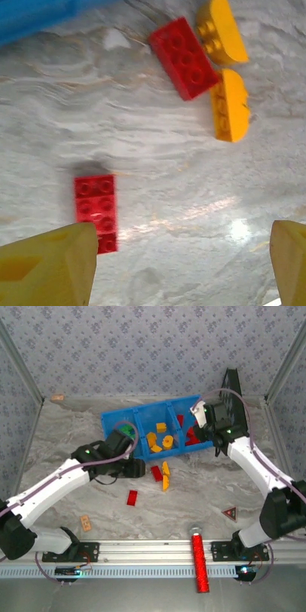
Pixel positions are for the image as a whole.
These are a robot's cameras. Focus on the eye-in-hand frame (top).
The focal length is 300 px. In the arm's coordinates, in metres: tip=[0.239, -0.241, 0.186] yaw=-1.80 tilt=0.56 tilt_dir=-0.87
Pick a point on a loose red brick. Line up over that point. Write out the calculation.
Loose red brick: at (96, 211)
Going straight down, the gripper lands at: (112, 166)
Offset right in the image ≈ -0.014 m
Offset up in the image ≈ -0.032 m
Image right, in the arm's axes = (cos(yaw), sin(yaw)) = (cos(-1.80), sin(-1.80)) = (-0.227, -0.974)
Image up, in the arm's axes = (-sin(yaw), cos(yaw)) = (0.974, -0.227)
Move = offset right × image right + offset up × image up = -0.014 × (-0.227, -0.974) + (-0.032) × (0.974, -0.227) = (-0.028, 0.021) m
Goal = tip + move = (0.239, -0.241) + (-0.028, 0.021) = (0.211, -0.220) m
Distance to move = √((-0.028)² + 0.021²) = 0.035 m
Lined up already (within 0.02 m)? 0.035 ≥ 0.02, so no
